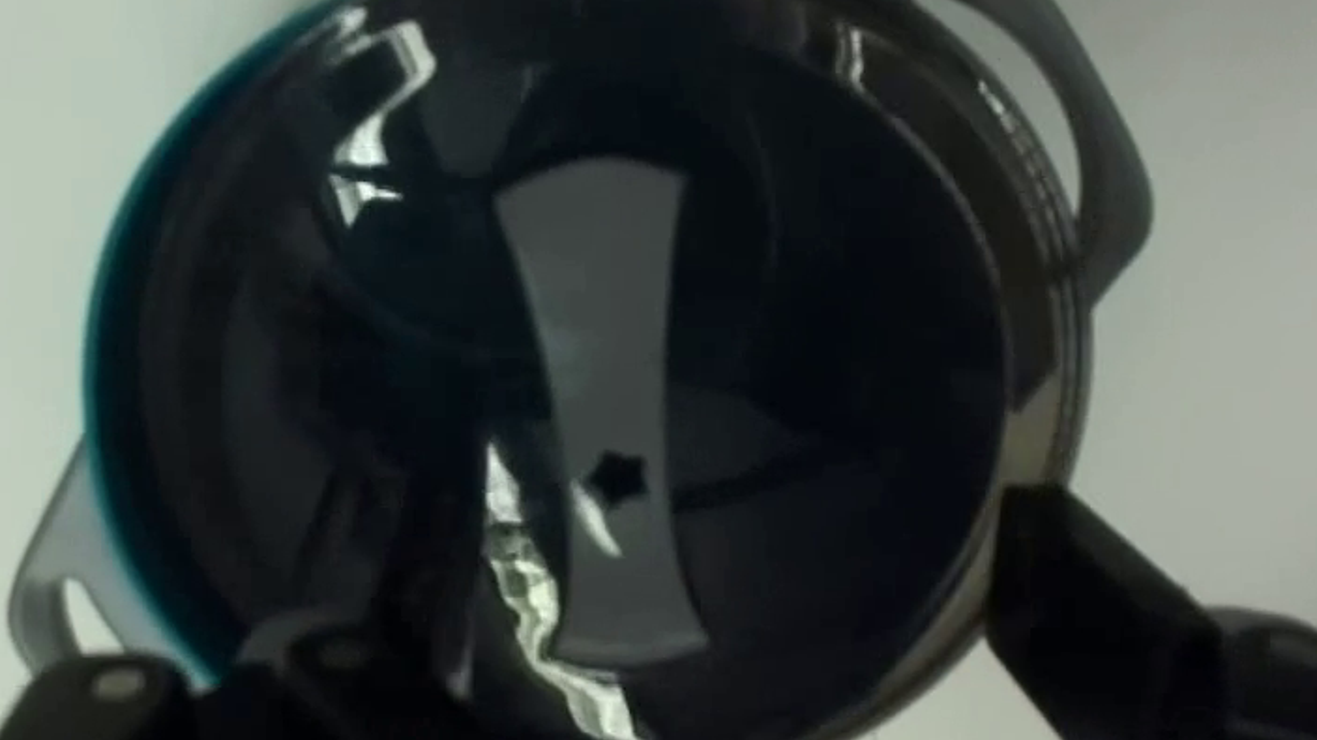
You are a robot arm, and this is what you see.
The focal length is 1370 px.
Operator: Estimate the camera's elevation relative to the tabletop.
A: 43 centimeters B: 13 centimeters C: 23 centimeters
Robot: C
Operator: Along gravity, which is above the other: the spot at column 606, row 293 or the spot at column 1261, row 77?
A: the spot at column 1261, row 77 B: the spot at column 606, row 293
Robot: B
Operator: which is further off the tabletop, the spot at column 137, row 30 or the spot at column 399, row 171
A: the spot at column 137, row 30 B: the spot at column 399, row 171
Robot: B
